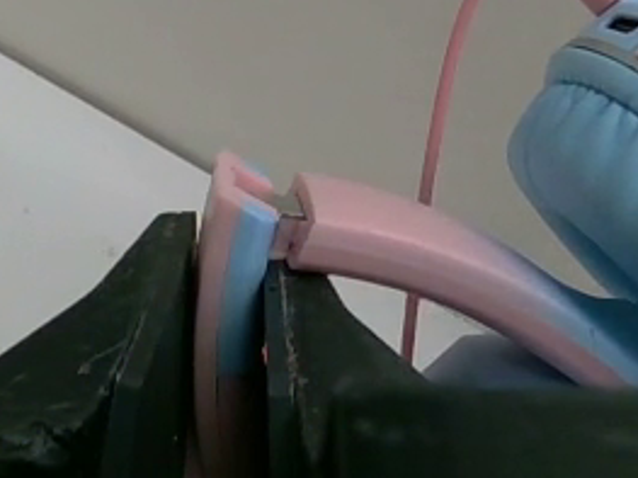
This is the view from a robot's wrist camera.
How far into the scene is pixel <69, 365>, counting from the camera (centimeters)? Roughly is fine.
9
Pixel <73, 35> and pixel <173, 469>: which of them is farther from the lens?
pixel <73, 35>
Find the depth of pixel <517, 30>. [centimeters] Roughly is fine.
79
